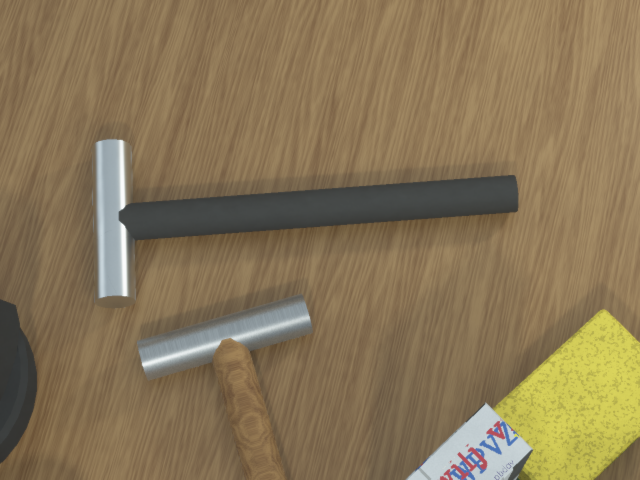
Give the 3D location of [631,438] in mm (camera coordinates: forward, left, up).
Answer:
(876, -190, -121)

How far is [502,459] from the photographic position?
0.733 m

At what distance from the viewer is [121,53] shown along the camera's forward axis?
1.012m

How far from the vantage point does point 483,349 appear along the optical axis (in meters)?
0.932

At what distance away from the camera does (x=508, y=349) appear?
3.058ft

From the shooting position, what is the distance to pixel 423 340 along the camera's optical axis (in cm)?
93.5

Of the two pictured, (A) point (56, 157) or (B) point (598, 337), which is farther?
(A) point (56, 157)

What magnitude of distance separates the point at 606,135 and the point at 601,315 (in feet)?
0.475

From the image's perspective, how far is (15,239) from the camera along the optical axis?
965 millimetres

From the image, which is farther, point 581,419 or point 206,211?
point 206,211

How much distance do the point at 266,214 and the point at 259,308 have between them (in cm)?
6.4

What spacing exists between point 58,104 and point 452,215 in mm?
285

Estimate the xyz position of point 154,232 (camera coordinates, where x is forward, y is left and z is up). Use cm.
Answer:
(94.4, 10.9, 0.5)

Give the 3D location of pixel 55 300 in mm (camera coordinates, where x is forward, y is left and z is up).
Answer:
(949, 175, -40)

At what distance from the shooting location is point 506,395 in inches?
36.28

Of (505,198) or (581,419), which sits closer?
(581,419)

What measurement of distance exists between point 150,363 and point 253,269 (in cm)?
9.8

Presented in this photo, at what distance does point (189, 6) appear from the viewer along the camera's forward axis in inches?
40.30

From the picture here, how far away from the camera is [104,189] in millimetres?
948

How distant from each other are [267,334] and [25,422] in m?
0.163

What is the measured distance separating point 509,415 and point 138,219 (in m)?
0.271
